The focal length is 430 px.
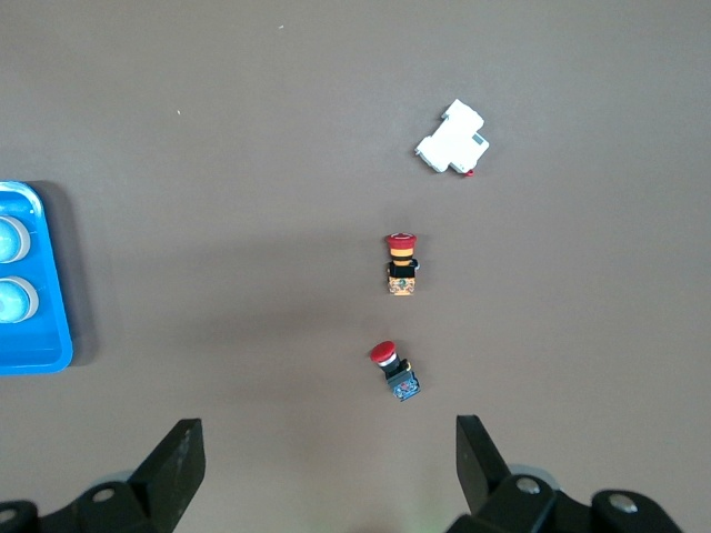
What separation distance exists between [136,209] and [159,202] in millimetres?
34

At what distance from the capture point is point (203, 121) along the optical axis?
54.7 cm

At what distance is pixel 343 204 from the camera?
1.850 feet

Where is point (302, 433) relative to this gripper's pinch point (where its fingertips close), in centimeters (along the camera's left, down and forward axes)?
(7.2, 18.6, 47.4)

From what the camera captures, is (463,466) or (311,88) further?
(311,88)

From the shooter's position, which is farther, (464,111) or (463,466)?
(464,111)

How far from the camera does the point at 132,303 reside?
0.60 metres

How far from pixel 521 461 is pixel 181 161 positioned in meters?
0.64

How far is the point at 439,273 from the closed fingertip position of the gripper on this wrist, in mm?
436

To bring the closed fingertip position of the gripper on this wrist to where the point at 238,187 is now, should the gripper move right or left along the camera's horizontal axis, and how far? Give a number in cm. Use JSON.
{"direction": "left", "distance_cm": 14.6}

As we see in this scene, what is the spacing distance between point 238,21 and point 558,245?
495 mm

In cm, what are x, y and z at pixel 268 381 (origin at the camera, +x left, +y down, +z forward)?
(13.0, 16.4, 62.1)

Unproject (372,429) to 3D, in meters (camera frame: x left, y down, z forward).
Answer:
(-0.022, 0.237, 0.633)

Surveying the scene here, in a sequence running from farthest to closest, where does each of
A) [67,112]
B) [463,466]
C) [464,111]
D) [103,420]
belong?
[103,420], [67,112], [464,111], [463,466]

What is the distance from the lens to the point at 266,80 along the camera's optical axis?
0.53 metres

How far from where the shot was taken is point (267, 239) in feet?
1.89

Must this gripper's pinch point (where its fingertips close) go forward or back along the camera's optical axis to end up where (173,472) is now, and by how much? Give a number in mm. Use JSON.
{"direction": "back", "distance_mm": 39}

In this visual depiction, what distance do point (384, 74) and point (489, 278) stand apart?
29.5 centimetres

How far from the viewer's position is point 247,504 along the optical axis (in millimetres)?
668

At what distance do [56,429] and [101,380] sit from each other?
0.383 feet

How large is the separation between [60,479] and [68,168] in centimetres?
48.3

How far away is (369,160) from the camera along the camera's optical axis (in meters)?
0.55

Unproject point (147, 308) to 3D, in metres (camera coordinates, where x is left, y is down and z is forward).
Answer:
(0.297, 0.056, 0.603)

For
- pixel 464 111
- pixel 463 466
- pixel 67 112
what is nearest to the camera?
pixel 463 466

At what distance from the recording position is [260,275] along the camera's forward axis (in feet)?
1.93

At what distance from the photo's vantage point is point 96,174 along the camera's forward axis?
1.853 feet

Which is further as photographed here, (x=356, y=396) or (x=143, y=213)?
(x=356, y=396)
